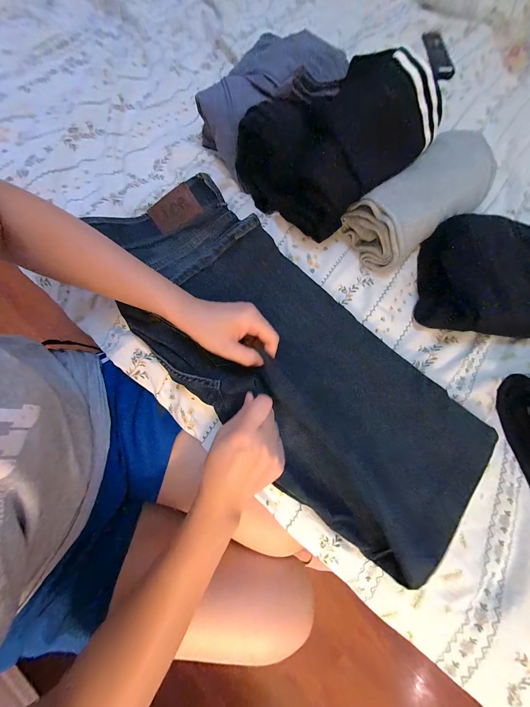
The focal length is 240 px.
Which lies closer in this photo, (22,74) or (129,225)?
(129,225)

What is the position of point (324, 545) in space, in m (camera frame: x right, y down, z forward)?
(0.073, 0.235, 0.291)

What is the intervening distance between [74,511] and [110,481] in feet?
0.190

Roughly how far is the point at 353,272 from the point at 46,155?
0.544 meters

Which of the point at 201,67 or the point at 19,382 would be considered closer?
the point at 19,382

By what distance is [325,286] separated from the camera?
0.377 metres

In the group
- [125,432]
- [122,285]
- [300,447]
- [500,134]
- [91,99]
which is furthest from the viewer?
[500,134]

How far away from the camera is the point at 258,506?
0.353 m

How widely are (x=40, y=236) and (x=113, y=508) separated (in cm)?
33.9

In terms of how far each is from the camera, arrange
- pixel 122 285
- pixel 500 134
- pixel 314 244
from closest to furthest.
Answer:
1. pixel 122 285
2. pixel 314 244
3. pixel 500 134

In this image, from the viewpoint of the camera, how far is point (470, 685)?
25.5 cm

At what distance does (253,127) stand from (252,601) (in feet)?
2.155

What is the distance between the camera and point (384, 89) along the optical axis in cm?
32.3

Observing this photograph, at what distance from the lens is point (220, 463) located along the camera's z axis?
0.239 m

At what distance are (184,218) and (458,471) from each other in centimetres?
49.6

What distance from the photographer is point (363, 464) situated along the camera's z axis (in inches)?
11.67

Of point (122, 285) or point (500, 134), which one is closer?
point (122, 285)

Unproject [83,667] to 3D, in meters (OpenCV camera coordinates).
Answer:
(-0.155, 0.268, 0.204)

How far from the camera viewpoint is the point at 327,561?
298 mm

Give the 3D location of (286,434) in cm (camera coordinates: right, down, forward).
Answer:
(2.7, 10.3, 30.5)

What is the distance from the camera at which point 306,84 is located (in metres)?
0.358

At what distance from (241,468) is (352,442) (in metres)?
0.152

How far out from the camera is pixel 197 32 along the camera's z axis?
514mm
